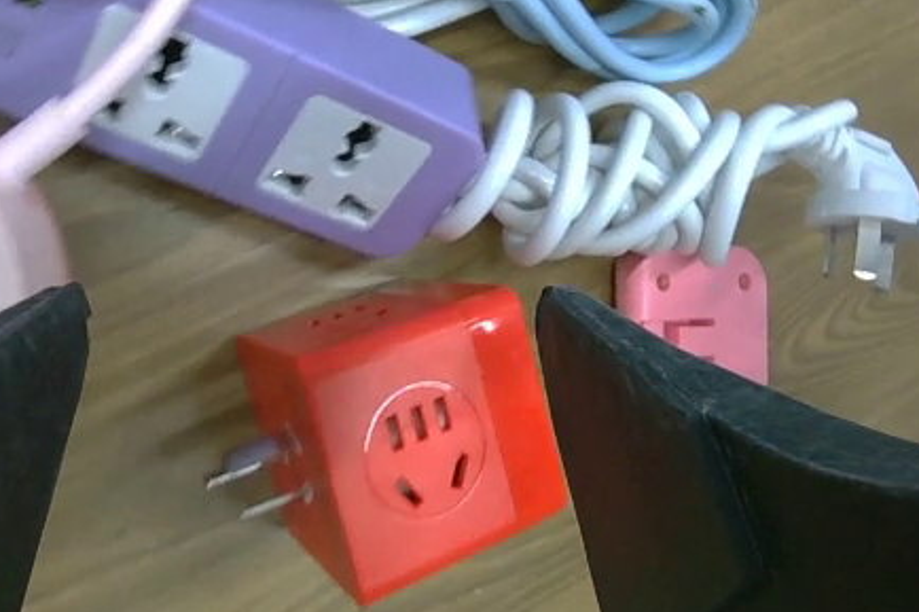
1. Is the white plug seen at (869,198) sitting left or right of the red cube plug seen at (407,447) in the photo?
right
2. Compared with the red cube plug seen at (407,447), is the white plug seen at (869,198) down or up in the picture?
up
